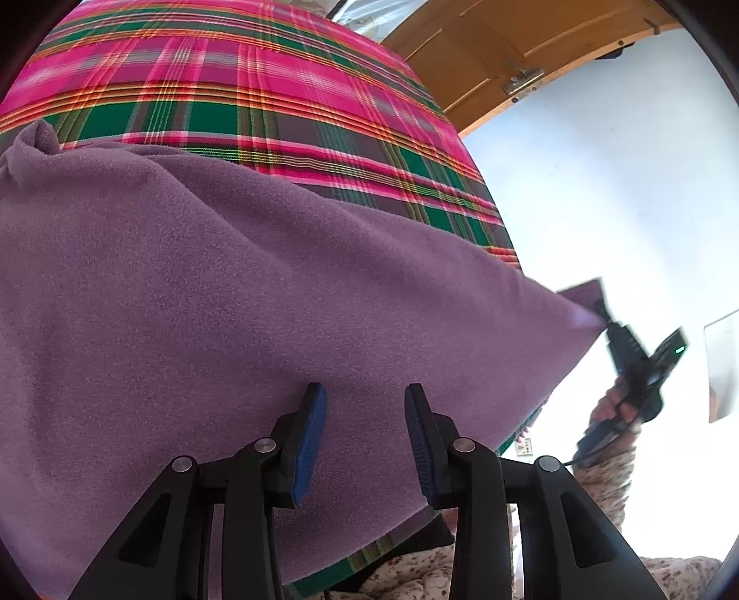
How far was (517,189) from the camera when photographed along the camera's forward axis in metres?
0.99

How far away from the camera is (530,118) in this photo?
0.84 m

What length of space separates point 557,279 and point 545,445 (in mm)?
766

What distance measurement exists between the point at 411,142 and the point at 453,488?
327 millimetres

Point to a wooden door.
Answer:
(499,51)

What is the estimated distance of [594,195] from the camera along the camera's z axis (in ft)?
2.48

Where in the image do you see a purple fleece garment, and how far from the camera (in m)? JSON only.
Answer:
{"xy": [231, 300], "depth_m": 0.100}

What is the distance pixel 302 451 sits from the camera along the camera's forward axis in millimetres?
77

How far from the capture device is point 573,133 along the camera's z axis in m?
0.73

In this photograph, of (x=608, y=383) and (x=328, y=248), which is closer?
(x=328, y=248)

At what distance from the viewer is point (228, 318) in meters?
0.10

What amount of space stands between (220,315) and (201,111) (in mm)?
152

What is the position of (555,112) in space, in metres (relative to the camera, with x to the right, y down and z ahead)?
(0.764, -0.838, 0.744)

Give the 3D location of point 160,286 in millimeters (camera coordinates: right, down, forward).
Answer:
(-74, -11, 82)

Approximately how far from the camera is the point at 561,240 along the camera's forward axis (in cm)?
90.6

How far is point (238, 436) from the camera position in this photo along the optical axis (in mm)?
97

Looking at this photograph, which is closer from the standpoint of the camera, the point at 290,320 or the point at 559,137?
the point at 290,320

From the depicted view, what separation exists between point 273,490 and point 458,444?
0.06 meters
